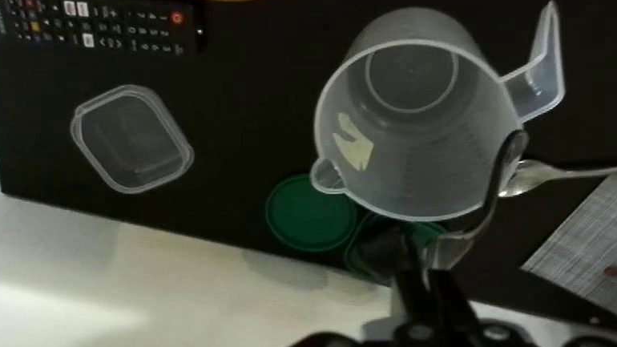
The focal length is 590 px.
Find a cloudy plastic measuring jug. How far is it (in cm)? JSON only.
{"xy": [422, 112], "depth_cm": 49.2}
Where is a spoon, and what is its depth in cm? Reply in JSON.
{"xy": [536, 172], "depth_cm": 51.1}
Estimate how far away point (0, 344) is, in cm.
48.9
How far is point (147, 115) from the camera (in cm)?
50.9
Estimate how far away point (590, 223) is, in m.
0.545
